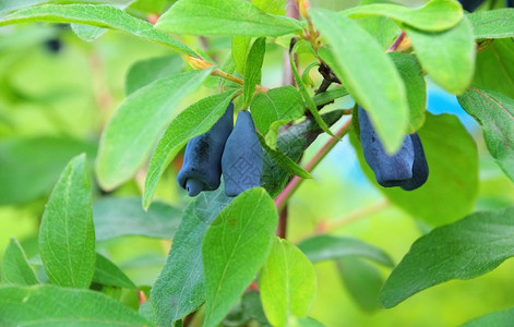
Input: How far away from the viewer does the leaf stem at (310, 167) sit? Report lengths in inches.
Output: 10.1 inches
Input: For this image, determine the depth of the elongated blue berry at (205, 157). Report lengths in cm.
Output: 21.8 centimeters
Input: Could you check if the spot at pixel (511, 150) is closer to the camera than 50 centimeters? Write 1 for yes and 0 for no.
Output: 1
